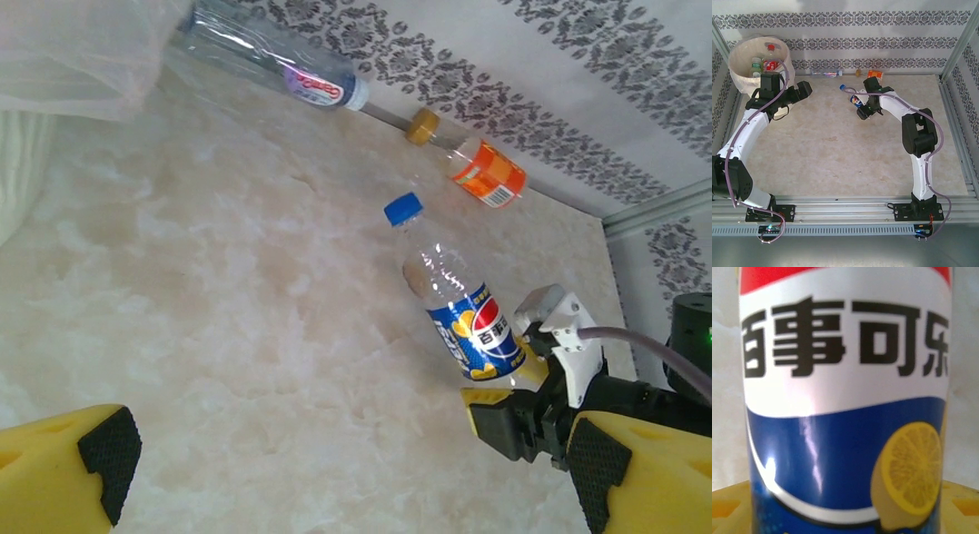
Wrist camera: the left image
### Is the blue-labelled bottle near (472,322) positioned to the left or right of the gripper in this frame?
right

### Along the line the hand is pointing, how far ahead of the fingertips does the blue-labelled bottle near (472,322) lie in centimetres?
23.6

